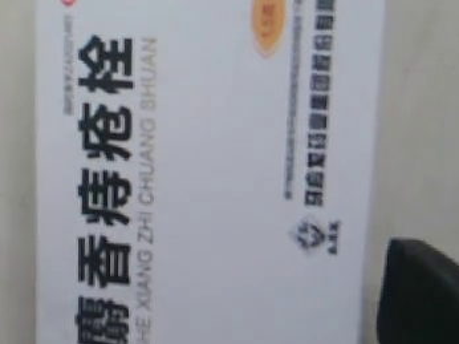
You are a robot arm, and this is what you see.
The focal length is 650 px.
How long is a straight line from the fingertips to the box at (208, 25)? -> 4.7 cm
